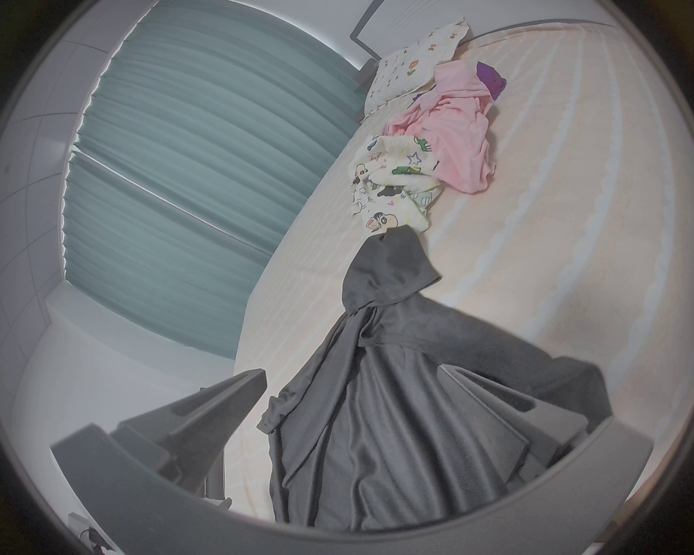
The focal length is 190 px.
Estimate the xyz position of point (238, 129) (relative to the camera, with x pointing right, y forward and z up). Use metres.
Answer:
(-0.797, 1.034, 1.095)

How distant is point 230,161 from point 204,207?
1.385 ft

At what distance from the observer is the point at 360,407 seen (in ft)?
0.65

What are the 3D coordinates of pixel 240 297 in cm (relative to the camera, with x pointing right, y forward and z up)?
(-108.7, 177.1, -20.2)

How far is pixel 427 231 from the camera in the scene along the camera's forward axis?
0.794ft

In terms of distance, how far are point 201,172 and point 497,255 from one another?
1.77 metres

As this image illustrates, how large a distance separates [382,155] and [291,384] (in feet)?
1.51

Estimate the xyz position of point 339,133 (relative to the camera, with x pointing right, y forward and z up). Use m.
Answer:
(-0.054, 1.272, 1.156)

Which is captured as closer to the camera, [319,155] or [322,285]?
[322,285]

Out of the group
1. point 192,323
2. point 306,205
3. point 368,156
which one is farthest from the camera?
point 192,323

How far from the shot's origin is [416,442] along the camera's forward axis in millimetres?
132

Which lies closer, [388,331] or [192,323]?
[388,331]

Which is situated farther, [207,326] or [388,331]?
[207,326]

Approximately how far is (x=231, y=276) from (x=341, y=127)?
163.7 centimetres

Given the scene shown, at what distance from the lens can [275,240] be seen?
5.170 feet

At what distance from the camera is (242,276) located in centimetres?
165.8

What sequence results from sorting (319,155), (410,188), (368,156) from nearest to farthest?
(410,188), (368,156), (319,155)

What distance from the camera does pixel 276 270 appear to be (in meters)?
0.92

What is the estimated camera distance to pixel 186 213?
3.954 feet

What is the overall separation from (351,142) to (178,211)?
4.800 ft

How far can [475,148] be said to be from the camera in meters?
0.17

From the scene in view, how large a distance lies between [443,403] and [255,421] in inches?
20.51

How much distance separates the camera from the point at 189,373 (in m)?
1.64
